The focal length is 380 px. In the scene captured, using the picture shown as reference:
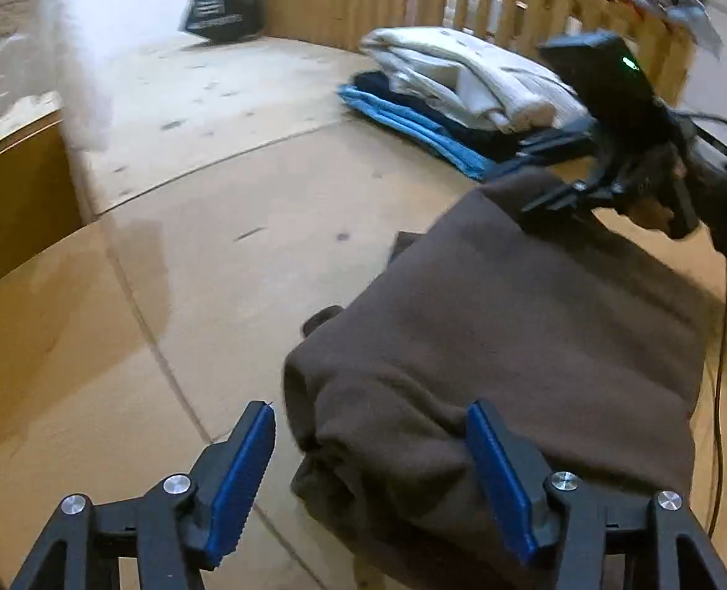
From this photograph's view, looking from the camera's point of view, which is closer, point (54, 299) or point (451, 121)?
point (54, 299)

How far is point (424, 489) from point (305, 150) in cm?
36.3

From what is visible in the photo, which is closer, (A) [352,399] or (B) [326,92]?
(A) [352,399]

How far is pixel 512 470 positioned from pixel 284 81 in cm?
66.6

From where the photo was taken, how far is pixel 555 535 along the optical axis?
5.8 centimetres

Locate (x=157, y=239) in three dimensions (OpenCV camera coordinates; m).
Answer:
(-0.172, -0.047, 0.284)

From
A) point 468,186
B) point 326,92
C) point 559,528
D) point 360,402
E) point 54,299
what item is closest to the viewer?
point 559,528

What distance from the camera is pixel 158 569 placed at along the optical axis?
0.154 ft

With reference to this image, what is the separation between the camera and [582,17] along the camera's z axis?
1.349ft

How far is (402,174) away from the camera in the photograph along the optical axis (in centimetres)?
36.9

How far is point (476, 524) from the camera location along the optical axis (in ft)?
0.360

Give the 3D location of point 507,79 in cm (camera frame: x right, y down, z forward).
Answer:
(15.2, -23.3, 34.1)

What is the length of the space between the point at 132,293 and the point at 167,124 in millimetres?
327

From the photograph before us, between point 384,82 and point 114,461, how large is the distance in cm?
49.5

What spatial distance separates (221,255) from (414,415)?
0.204m

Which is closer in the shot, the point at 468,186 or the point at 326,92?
the point at 468,186

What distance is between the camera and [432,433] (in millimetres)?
128

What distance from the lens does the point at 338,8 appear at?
766mm

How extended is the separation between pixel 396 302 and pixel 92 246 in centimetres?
28.4

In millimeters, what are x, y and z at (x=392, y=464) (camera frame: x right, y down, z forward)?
(10, 58, 121)

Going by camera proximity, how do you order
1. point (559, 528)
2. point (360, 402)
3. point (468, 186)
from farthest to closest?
point (468, 186)
point (360, 402)
point (559, 528)

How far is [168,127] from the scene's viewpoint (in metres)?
0.436

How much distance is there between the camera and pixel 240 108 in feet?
1.572
